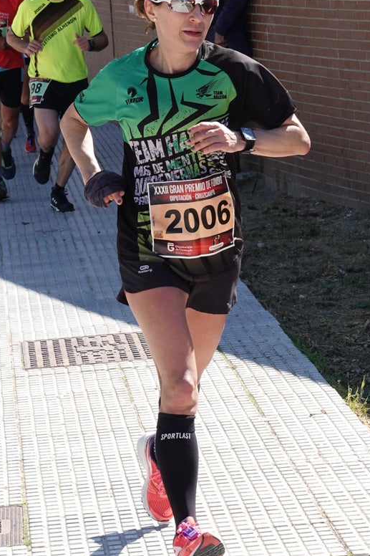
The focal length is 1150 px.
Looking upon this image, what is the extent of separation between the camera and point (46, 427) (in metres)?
5.13

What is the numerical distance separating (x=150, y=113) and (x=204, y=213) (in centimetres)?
37

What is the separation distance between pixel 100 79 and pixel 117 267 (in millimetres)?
3796

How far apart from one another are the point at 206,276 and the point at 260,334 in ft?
7.83

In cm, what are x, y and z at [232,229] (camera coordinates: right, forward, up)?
(16, 391, 16)

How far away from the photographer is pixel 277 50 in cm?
976

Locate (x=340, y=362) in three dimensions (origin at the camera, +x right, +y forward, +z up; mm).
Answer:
(813, 6038, -440)

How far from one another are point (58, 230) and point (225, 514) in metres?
5.02

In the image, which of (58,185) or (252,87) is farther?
(58,185)

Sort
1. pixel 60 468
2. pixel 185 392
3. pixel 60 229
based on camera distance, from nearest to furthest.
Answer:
pixel 185 392
pixel 60 468
pixel 60 229

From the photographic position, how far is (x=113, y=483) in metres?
4.54

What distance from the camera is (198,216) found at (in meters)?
3.78

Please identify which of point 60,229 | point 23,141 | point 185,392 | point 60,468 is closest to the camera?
point 185,392

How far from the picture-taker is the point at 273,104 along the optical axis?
3.90 meters

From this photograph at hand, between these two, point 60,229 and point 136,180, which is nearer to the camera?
point 136,180

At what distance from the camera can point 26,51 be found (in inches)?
365

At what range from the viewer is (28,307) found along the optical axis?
6.96m

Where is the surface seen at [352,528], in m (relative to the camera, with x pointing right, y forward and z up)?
(0.59, 4.07, -0.88)

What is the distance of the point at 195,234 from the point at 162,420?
0.62 meters

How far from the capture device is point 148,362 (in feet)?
19.3

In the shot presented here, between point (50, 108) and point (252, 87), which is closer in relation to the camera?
point (252, 87)

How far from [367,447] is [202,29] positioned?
195 cm

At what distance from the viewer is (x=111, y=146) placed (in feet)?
41.7
